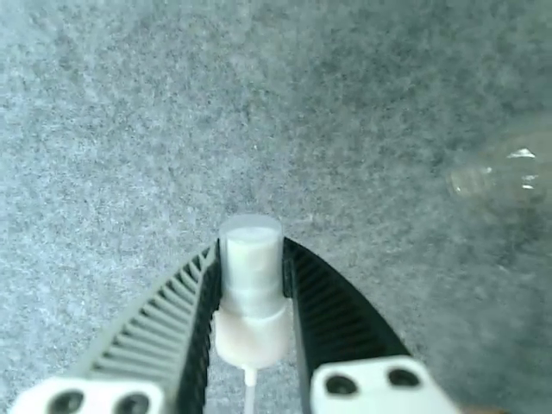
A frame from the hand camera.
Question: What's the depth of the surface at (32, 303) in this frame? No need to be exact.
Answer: 26 centimeters

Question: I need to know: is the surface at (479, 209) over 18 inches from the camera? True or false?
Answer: False

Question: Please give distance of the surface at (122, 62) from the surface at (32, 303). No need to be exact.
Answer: 17 centimeters

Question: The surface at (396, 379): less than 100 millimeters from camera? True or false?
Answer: True

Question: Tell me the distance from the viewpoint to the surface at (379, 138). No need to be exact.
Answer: 20 centimeters

